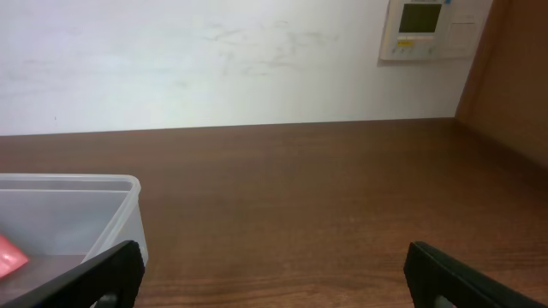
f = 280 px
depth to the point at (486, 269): 296 millimetres
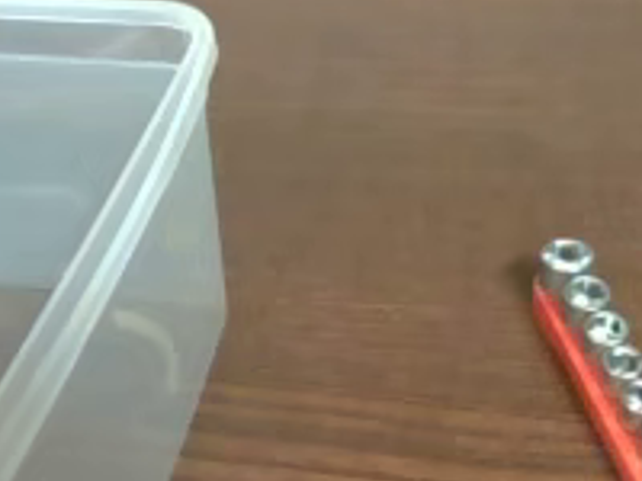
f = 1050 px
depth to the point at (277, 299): 334 millimetres
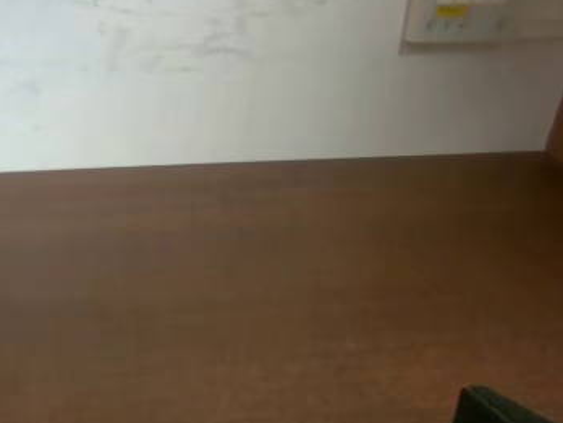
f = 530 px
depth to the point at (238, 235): 488 millimetres
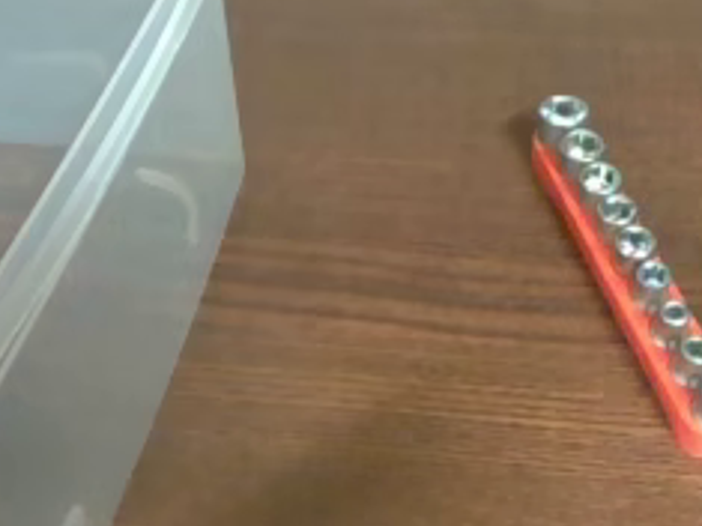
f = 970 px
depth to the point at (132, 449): 255 millimetres
